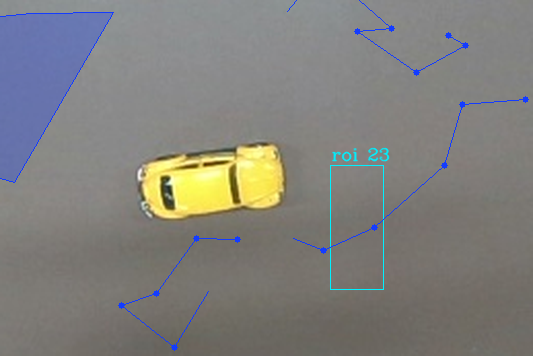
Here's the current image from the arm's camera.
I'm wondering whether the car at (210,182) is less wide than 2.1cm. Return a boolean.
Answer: false
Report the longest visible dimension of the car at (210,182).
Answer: 10.7cm
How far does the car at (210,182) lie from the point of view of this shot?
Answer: 58.2cm
